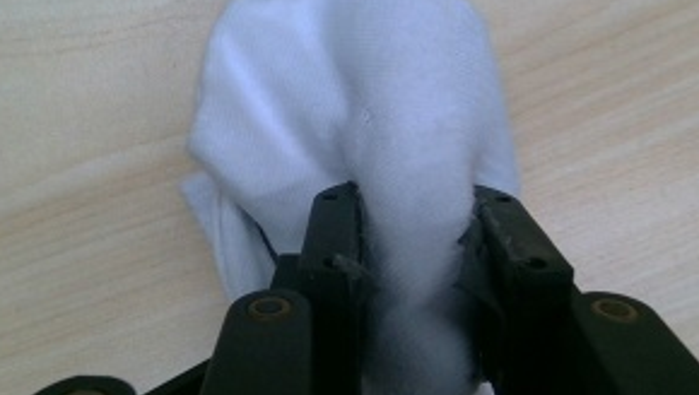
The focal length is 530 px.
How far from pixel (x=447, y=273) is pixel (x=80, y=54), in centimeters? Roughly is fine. Roughly 11 cm.
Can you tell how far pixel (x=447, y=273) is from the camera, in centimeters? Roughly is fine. Roughly 9 cm.
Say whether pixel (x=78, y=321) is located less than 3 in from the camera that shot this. No.
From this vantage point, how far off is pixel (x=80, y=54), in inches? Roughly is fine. Roughly 5 in.
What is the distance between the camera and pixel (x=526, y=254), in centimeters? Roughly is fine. Roughly 8 cm.
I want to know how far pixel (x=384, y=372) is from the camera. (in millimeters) Roughly 90 mm.
